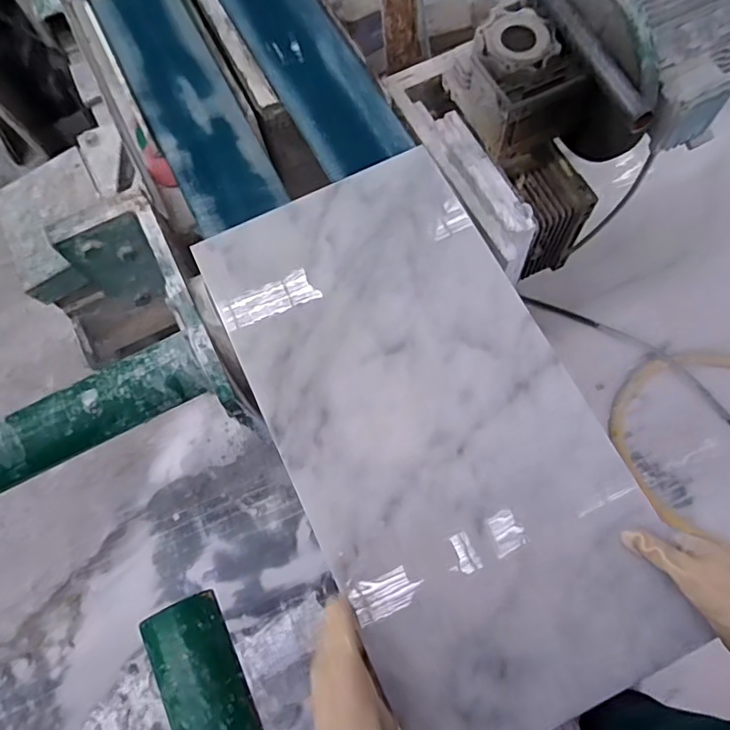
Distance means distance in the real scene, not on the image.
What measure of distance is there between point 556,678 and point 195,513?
0.992 metres

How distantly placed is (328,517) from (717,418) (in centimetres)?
117.0

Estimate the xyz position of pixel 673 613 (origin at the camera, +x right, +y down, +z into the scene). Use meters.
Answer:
(0.280, 0.225, 0.481)

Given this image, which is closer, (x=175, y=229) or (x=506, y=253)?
(x=506, y=253)

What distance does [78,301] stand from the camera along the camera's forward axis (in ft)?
3.962

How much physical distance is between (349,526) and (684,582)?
0.988 ft

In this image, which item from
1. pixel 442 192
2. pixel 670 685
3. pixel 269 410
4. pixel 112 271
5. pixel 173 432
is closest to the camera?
pixel 269 410

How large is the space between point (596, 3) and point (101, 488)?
4.353ft

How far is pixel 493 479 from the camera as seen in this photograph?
536 mm

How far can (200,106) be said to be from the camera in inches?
29.29

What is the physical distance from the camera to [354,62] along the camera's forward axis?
749 mm

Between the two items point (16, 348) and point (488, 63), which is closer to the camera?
point (488, 63)

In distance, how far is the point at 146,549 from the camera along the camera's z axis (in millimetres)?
1265

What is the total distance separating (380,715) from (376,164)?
57.5 cm

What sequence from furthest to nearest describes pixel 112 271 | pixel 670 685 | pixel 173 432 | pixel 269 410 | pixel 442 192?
pixel 173 432 → pixel 670 685 → pixel 112 271 → pixel 442 192 → pixel 269 410

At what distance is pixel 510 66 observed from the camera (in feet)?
2.068

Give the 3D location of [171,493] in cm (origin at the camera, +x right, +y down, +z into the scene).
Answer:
(-45.3, 30.3, 130.7)

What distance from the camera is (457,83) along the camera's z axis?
0.698 metres

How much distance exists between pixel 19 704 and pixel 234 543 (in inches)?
20.74

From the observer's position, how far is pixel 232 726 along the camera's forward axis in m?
0.566

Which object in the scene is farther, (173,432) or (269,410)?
(173,432)

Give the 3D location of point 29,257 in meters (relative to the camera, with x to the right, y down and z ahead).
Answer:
(-0.665, -0.212, 1.142)

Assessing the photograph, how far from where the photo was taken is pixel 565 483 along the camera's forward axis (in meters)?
0.522
